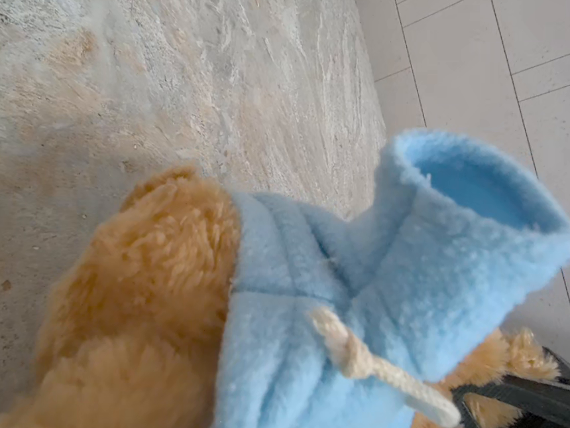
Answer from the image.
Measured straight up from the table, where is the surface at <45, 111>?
It's 0.0cm up.
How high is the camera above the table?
It's 17.2cm up.
